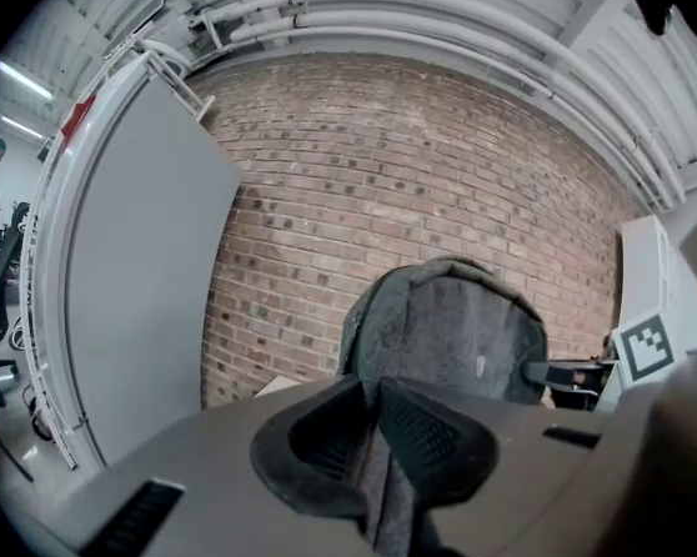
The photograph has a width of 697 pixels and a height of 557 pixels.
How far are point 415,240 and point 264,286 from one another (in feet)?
1.94

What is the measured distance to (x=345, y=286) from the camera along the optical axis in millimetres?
667

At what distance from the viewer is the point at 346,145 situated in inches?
27.61

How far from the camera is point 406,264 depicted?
645mm

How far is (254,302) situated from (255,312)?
39mm

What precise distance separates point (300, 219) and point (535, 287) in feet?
3.32

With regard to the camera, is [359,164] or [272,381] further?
[359,164]

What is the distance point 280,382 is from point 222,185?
0.75 meters

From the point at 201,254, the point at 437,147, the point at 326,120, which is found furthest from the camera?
the point at 326,120

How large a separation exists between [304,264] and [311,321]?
0.21m

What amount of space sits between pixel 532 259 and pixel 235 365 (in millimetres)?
1341

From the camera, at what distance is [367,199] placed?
0.68 meters

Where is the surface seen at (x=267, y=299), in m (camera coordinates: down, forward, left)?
(0.077, 0.697, 0.308)

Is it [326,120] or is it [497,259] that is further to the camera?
[326,120]

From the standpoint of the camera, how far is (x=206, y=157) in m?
0.48

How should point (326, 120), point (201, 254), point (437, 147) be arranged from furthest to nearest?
point (326, 120) > point (437, 147) > point (201, 254)

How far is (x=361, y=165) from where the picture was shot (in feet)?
2.26

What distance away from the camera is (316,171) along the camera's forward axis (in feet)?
2.32

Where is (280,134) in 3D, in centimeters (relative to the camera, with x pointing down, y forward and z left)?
(-67.0, 74.3, 32.7)

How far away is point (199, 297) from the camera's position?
617mm

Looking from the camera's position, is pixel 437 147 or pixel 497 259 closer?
pixel 497 259

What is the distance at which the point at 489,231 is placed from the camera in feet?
2.03

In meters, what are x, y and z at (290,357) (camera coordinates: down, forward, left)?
(0.300, 0.675, 0.224)
